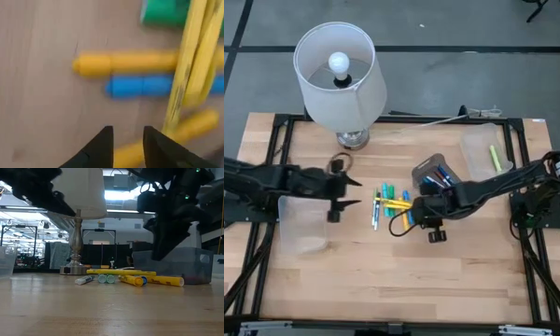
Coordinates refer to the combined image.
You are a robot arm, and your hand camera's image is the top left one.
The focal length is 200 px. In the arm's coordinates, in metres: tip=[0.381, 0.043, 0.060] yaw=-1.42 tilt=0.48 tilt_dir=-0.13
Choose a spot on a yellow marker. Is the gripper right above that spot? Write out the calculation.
Yellow marker: at (186, 134)
Going straight down, the gripper lands at: (112, 137)
Gap right in the image ≈ 0.058 m
Gap up in the image ≈ 0.002 m
Image right, in the arm's axes = (cos(yaw), sin(yaw)) = (cos(-1.42), sin(-1.42)) = (0.150, -0.989)
Image up, in the arm's axes = (-sin(yaw), cos(yaw)) = (0.989, 0.150)
Move = gap right × image right + gap up × image up = 0.058 × (0.150, -0.989) + 0.002 × (0.989, 0.150) = (0.011, -0.057) m
New position = tip + move = (0.381, 0.043) + (0.011, -0.057) = (0.392, -0.014) m
Length of the move = √(0.011² + (-0.057)²) = 0.058 m
Lined up (within 0.02 m)? 0.058 ≥ 0.02, so no
